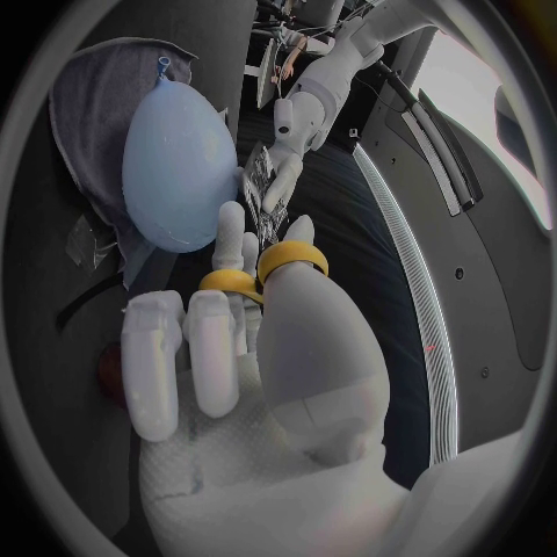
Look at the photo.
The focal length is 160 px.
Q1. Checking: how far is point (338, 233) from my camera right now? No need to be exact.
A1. 1.17 m

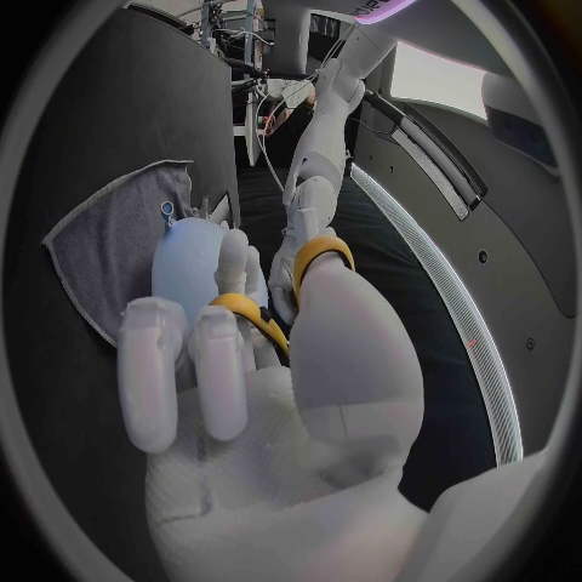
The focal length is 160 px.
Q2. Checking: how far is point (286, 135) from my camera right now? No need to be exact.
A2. 2.15 m

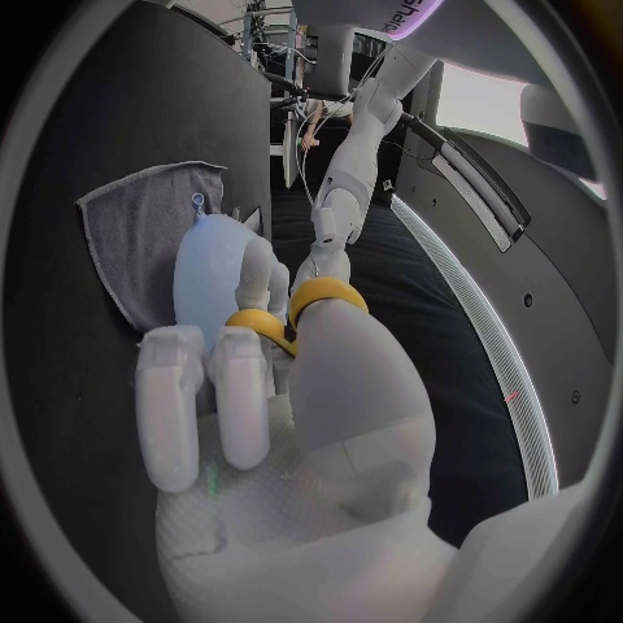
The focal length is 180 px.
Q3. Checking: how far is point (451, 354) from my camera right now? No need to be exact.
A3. 0.96 m

